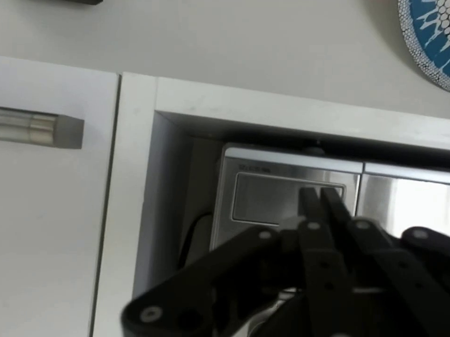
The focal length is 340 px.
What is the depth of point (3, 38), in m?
0.52
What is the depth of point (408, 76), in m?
0.60
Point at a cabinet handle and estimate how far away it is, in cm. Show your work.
Location: (10, 126)
Edge pixels: (13, 142), (17, 109)
Size in pixels = √((17 − 13)² + (142 − 109)²) = 33 px
Actual size ≈ 1.5 cm
Depth = focal length × actual size / size in pixels = 340 × 1.5 / 33 = 15.5 cm
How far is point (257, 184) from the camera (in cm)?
20.9
